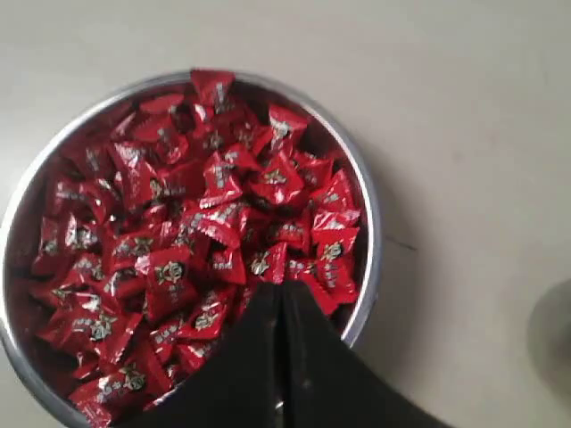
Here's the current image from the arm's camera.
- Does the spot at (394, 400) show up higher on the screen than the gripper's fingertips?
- No
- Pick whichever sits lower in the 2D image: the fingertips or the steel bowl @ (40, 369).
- The steel bowl @ (40, 369)
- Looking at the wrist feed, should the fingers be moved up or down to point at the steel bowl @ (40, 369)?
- Down
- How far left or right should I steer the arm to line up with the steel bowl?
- 5.1 inches to the left
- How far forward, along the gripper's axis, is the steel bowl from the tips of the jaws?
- About 3.7 inches
